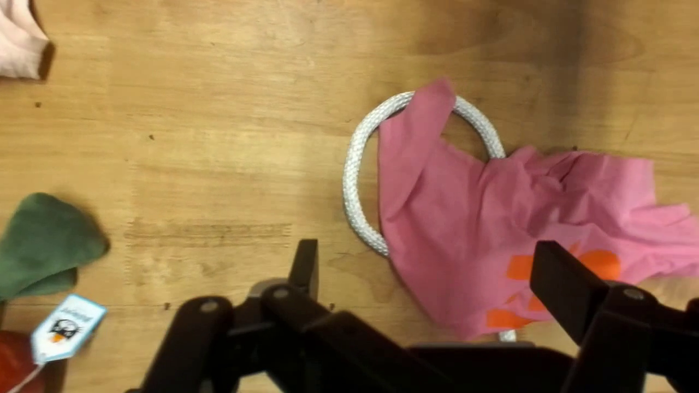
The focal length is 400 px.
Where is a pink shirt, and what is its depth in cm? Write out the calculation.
Location: (464, 219)
Edges: (361, 238), (636, 158)
Size in pixels = sqrt((636 - 361)^2 + (238 - 158)^2) = 286 px
True size: about 25.8 cm
Depth = focal length * true size / size in pixels = 400 * 25.8 / 286 = 36.1 cm
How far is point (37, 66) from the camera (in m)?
0.317
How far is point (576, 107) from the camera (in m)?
0.374
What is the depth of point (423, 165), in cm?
35.0
